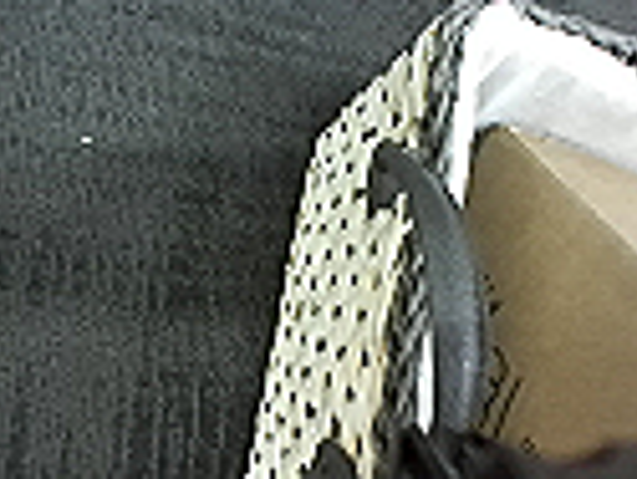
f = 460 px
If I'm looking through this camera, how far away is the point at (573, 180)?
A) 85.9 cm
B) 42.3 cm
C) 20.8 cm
C)
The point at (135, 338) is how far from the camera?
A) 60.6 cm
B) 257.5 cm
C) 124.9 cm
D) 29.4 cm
D)
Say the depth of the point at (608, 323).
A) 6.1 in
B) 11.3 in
A)
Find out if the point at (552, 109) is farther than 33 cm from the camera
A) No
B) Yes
A)
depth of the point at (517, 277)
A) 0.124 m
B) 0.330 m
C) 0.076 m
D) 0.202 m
D)
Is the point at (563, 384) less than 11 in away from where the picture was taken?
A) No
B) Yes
B)
